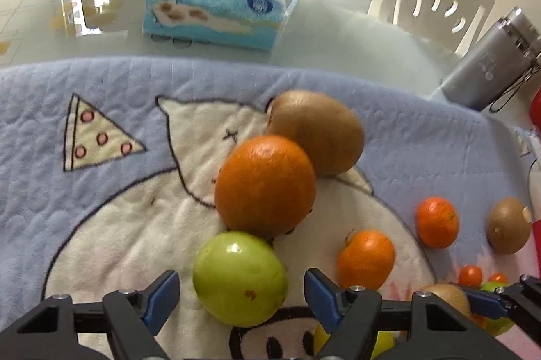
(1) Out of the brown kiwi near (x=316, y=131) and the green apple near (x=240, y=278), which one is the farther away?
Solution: the brown kiwi
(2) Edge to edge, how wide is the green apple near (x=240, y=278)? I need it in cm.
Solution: 4.3 cm
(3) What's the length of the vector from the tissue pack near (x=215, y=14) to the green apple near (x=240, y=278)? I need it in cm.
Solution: 23.4 cm
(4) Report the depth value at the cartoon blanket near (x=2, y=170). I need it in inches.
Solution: 5.9 in
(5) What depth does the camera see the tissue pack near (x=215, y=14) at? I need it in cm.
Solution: 24.0 cm
